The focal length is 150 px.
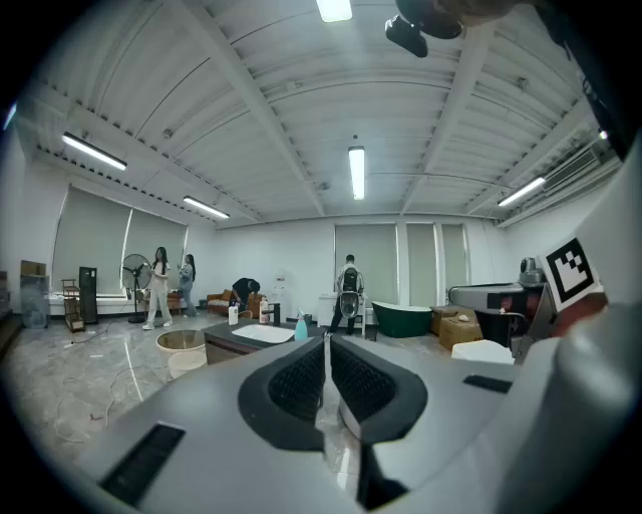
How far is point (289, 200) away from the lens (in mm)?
3199

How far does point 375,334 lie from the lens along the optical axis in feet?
8.038

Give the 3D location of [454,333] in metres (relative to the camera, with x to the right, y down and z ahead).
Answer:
(1.889, 1.087, 1.630)

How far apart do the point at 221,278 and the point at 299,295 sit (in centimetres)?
263.0

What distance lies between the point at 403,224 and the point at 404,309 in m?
1.949

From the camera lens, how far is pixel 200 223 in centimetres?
381.3

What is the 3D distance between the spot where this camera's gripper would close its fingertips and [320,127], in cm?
203.6

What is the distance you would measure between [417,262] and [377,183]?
6.587ft

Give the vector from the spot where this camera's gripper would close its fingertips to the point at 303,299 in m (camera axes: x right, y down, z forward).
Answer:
(-0.481, 0.946, 3.443)

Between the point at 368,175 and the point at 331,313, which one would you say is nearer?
the point at 368,175

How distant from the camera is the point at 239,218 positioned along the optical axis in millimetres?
4146

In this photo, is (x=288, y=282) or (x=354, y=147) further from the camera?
(x=288, y=282)

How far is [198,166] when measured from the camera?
1794 millimetres

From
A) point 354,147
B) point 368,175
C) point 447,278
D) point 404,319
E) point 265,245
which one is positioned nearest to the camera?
point 354,147

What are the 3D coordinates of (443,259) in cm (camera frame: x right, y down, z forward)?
(277.6, 3.0, 294.9)

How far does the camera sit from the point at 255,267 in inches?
154.27

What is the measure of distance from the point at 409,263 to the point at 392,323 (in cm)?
146.5

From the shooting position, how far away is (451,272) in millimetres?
2958

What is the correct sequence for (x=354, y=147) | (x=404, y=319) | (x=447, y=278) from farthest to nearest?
(x=447, y=278)
(x=404, y=319)
(x=354, y=147)

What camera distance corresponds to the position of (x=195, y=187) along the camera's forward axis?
6.656 feet

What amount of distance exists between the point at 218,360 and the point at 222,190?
119.86 inches

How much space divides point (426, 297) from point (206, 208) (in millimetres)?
5155

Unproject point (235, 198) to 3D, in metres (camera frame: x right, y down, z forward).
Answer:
(-1.947, -1.331, 2.959)

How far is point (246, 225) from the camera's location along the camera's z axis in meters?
4.175

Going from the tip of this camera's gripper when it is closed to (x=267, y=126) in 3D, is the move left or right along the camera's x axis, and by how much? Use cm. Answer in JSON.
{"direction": "left", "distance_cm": 56.6}

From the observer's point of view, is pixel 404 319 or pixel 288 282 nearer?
pixel 404 319

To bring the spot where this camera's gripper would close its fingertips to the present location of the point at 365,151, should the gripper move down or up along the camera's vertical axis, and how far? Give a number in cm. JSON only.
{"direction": "up", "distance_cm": 150.4}
